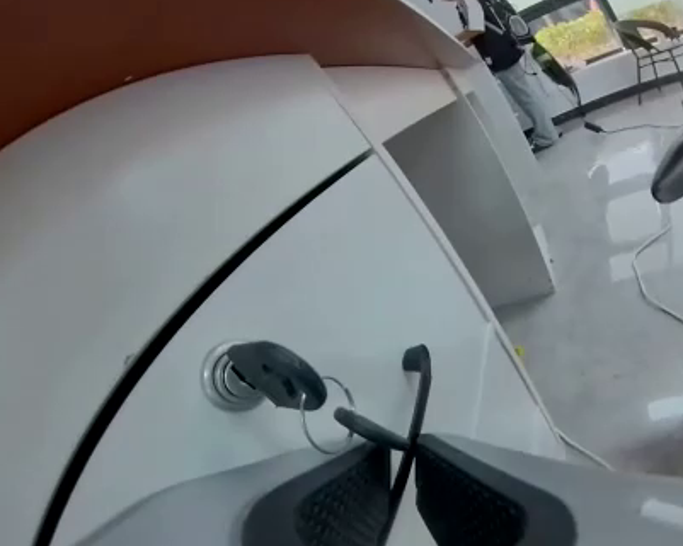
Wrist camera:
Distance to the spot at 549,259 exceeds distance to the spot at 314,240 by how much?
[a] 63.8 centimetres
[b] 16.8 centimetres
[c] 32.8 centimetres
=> a
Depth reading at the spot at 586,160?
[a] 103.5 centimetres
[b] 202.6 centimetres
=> a
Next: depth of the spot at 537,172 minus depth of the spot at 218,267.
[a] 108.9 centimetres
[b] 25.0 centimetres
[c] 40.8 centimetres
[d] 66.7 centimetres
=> a
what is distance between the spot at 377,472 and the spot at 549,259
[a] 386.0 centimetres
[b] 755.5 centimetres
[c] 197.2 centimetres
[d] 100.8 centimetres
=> d
